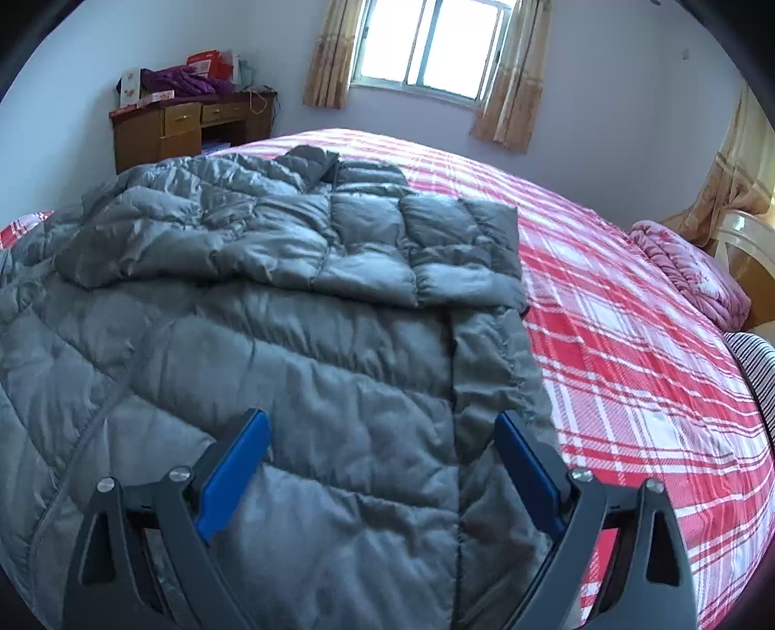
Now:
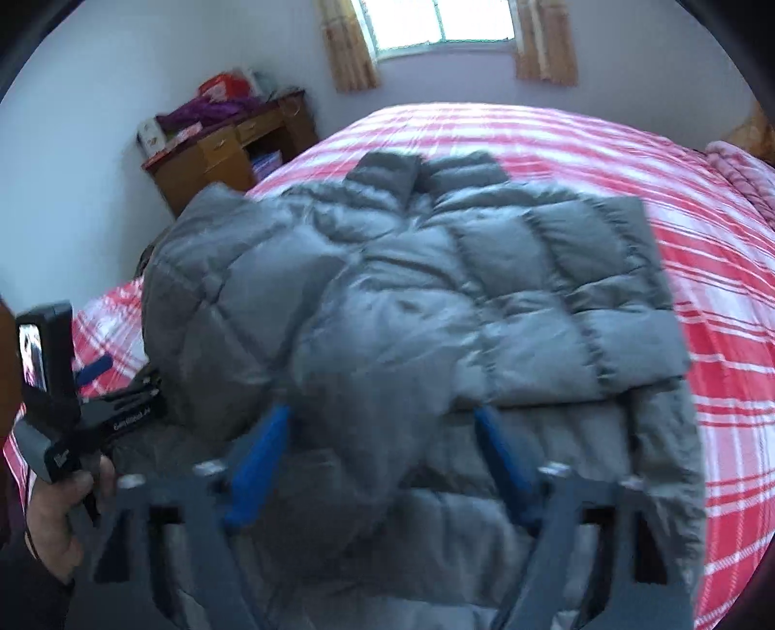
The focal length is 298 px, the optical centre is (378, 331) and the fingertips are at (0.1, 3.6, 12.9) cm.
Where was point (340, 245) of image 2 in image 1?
[245, 195]
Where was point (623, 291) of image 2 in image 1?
[465, 255]
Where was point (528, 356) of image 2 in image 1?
[355, 266]
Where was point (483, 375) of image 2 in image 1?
[313, 269]
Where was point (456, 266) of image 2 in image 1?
[323, 219]
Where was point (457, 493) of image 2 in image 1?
[271, 341]
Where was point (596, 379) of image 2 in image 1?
[415, 290]
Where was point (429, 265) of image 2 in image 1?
[302, 213]
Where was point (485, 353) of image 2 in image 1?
[321, 262]
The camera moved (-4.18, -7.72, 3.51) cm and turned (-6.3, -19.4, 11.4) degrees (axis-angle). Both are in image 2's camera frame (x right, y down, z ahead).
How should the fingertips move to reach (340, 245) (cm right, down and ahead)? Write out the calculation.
In image 1: (245, 195)
Lens distortion: too large to triangulate
Estimated depth ≈ 26.0 cm
Right of the camera ≈ -3.5 cm
Down from the camera ≈ -7.8 cm
From the fingertips = (right, down, depth) − fingertips = (-3.5, -7.8, 26.0) − (0.1, 3.6, 12.9) = (-3.6, -11.4, 13.1) cm
Between the fingers? no
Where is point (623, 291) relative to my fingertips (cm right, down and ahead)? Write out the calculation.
In image 1: (465, 255)
Lens distortion: large, but it mostly cancels out here
With the camera's turn undone = (465, 255) rotated by (6.3, 19.4, -11.4) degrees = (572, 171)
Shift in y = 171 − 291 = -120 px
Pixels from centre = 171 − 331 = -160 px
Depth = (focal length × move down − pixels from centre × move ahead) ÷ shift = (298 × (-7.72) − (-160) × 3.51) ÷ (-120) = (-2300.56 − (-561.6)) ÷ (-120) = -1738.96 ÷ (-120) = 14.5 cm
Right of the camera ≈ 16.1 cm
Down from the camera ≈ -2.7 cm
From the fingertips = (right, down, depth) − fingertips = (16.1, -2.7, 14.5) − (0.1, 3.6, 12.9) = (16.0, -6.3, 1.6) cm
Between the fingers? no
